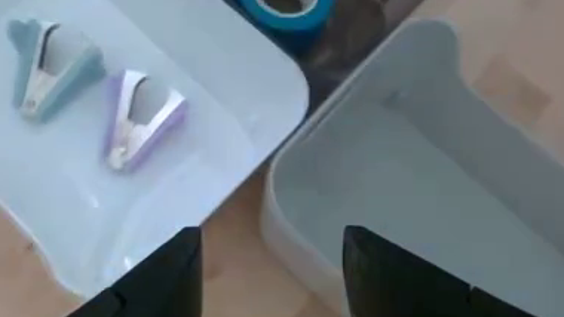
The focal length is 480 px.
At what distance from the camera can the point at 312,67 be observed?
1.044 feet

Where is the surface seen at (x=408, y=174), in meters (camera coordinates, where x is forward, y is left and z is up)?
(0.308, -0.077, -0.010)

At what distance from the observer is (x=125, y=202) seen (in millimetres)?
260

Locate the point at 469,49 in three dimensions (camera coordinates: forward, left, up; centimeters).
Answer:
(35.3, -13.0, 7.7)

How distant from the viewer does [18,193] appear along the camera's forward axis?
248mm

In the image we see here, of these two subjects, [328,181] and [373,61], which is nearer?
[373,61]

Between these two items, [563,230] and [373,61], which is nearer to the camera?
[373,61]

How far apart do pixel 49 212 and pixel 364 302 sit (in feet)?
0.693

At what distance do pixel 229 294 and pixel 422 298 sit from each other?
20.4cm

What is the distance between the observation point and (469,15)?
1.191 ft

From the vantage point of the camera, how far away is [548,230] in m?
0.304

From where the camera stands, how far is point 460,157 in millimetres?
310

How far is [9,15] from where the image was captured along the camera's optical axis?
279 millimetres

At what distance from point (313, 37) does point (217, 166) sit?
10.5cm

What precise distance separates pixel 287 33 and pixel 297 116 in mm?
95

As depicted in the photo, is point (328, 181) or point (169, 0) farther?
point (328, 181)

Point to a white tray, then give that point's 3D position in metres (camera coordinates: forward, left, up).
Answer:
[192,21], at (0.253, 0.048, 0.073)

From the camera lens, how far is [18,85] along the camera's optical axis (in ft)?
0.842
